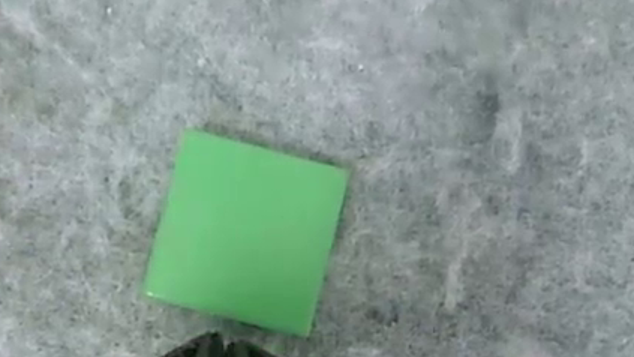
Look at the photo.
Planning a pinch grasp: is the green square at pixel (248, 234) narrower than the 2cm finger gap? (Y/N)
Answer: N
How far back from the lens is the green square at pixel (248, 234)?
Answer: About 141mm.
